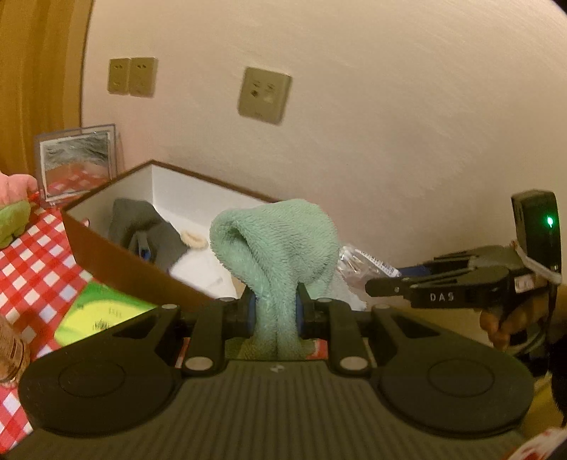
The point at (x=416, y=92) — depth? It's roughly 0.337 m from the lens.
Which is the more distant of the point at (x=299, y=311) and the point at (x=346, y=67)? The more distant is the point at (x=346, y=67).
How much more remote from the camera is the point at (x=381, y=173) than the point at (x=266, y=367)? About 0.360 m further away.
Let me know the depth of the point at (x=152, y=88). Depth: 0.469 m.
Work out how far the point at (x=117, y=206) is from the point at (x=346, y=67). Around 0.448 m, point to point.
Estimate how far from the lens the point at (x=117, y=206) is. About 0.401 m.
